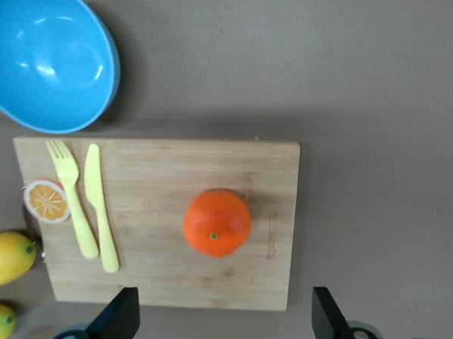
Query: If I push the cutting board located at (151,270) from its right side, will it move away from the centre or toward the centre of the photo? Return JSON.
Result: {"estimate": "away from the centre"}
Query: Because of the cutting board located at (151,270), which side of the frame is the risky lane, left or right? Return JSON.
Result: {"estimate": "left"}
